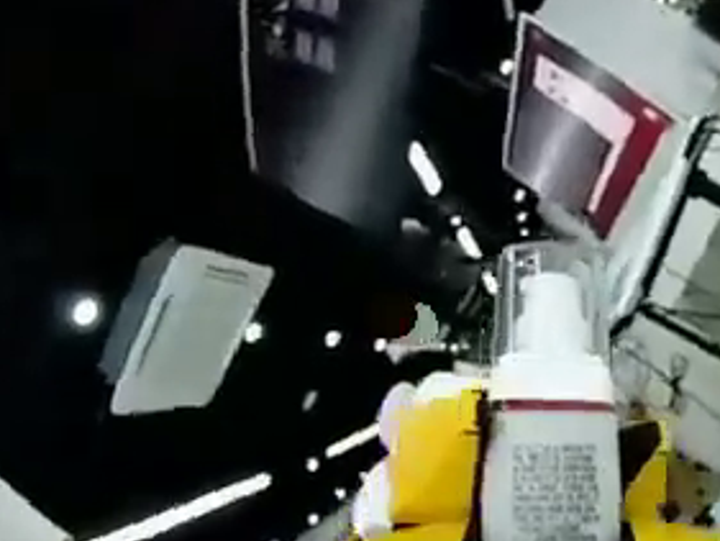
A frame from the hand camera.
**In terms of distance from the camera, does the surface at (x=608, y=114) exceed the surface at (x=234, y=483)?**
No

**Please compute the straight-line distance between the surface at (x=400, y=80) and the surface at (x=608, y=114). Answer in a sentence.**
The surface at (x=608, y=114) lies at a distance from the surface at (x=400, y=80) of about 28.4 cm.

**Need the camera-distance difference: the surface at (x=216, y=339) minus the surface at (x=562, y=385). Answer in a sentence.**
The front-to-back separation from the surface at (x=562, y=385) back to the surface at (x=216, y=339) is 291.3 cm.

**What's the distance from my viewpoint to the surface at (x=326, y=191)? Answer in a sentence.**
From the lens, the surface at (x=326, y=191) is about 96.8 cm away.

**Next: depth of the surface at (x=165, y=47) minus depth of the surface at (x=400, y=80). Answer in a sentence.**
Subtracting the depth of the surface at (x=400, y=80) from that of the surface at (x=165, y=47) gives 141.6 cm.

